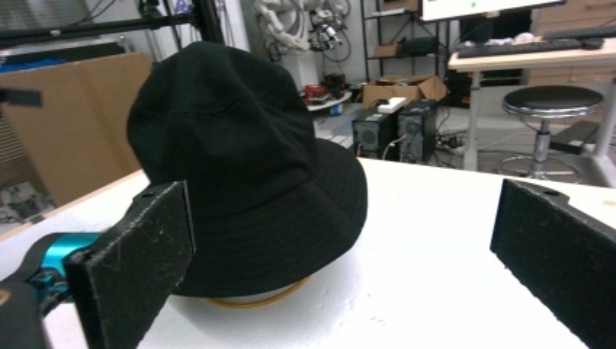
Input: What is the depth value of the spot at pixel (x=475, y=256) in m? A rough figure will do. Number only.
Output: 0.34
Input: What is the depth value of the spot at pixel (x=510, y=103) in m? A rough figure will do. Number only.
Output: 1.23
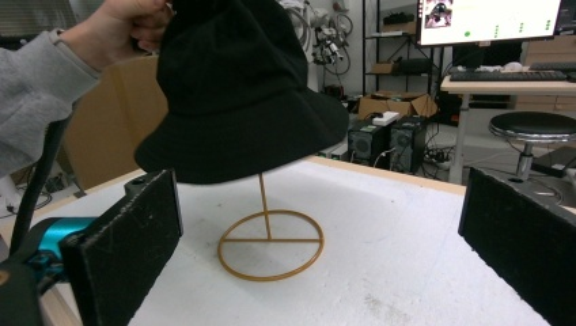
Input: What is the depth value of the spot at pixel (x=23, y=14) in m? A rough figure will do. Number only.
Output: 3.02
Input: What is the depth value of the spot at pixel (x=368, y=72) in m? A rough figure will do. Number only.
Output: 3.22
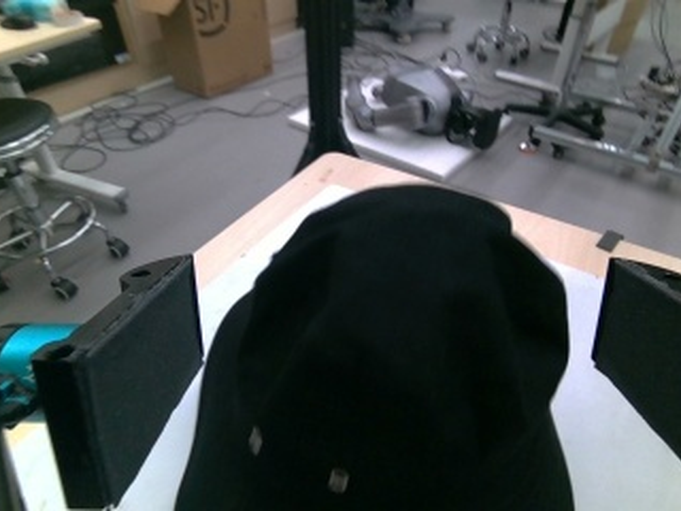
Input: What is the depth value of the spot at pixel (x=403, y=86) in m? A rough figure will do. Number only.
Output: 2.02
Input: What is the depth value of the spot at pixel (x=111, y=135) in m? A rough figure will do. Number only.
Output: 2.17
